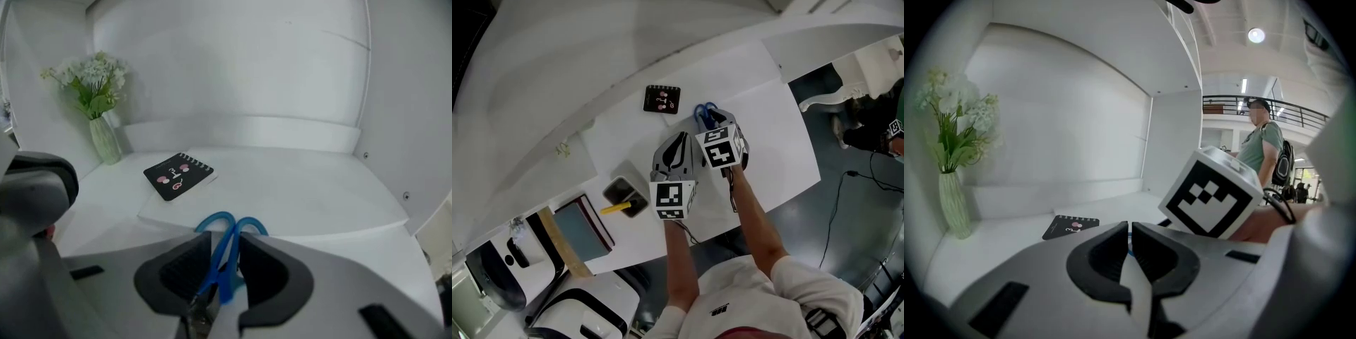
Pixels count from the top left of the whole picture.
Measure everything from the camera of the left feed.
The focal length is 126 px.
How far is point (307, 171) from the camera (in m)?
0.189
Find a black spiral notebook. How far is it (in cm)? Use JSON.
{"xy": [177, 176], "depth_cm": 18.0}
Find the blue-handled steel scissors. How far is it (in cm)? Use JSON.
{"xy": [217, 225], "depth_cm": 13.3}
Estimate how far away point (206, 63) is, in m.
0.206
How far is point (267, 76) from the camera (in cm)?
20.6
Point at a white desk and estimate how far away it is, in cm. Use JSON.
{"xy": [323, 196], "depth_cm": 14.4}
